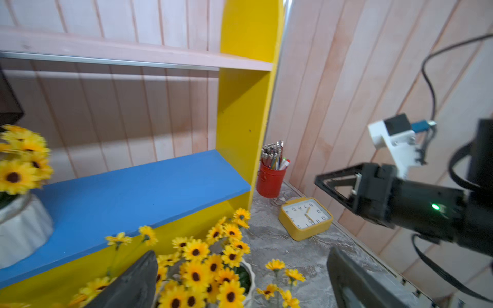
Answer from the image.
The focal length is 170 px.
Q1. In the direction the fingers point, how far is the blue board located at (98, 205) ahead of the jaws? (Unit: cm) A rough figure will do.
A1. 19

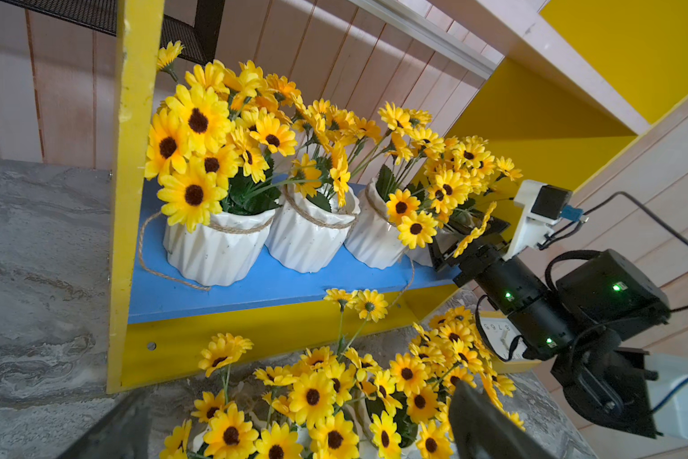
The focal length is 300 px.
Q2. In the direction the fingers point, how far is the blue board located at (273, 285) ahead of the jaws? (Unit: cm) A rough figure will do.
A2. 19

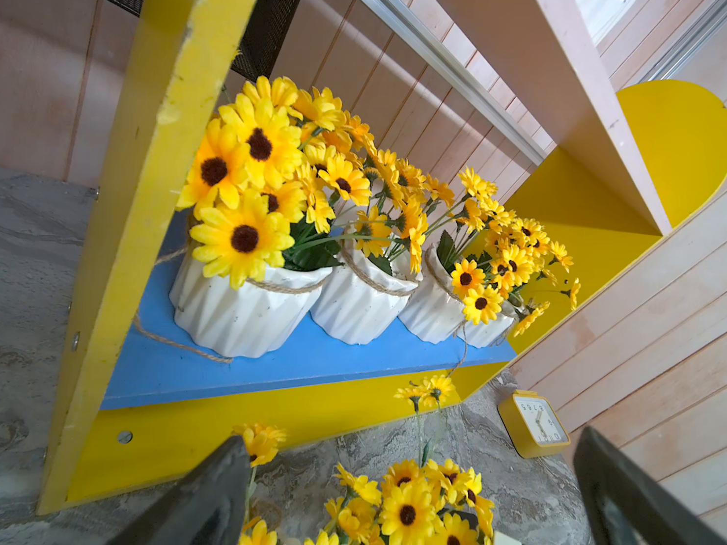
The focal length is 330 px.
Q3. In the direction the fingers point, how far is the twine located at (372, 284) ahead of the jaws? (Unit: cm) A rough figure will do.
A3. 17

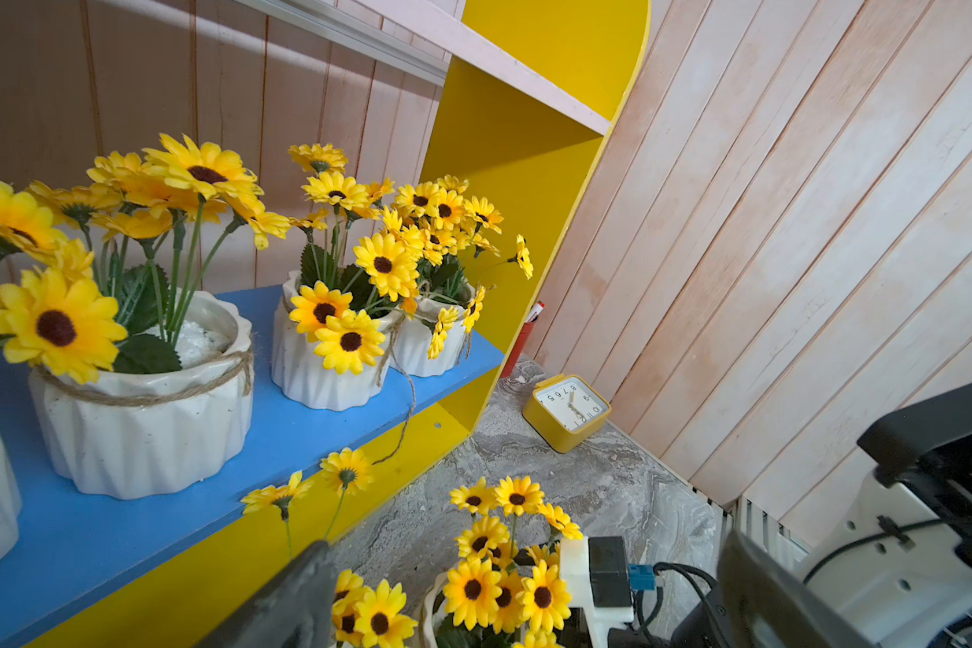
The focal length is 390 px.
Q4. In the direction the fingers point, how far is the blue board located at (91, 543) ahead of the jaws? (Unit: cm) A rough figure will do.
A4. 6

